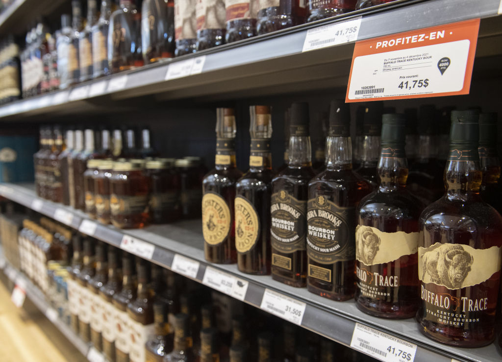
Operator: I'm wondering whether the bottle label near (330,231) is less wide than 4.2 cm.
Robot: nope
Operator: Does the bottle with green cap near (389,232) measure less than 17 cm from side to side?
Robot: yep
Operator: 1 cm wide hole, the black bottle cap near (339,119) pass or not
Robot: nope
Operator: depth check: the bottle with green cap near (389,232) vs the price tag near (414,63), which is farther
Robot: It's the bottle with green cap.
